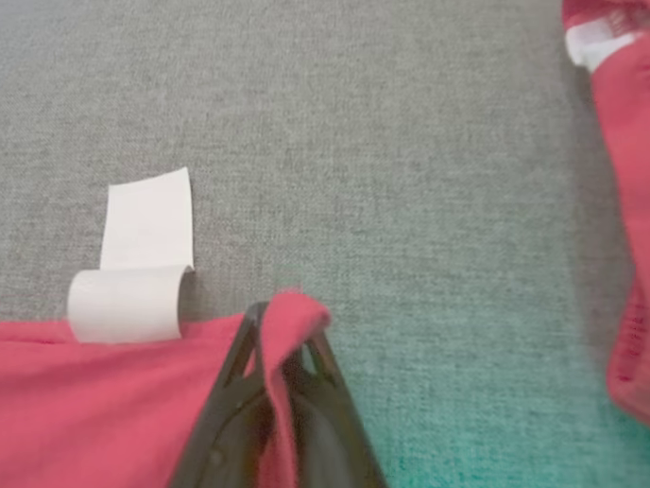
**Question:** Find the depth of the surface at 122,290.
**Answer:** 10.7cm

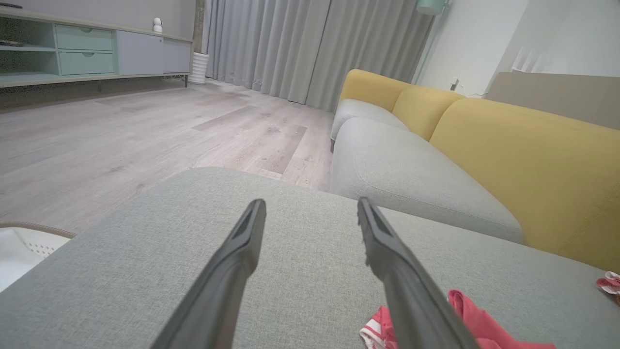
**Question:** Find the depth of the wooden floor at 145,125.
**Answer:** 147.8cm

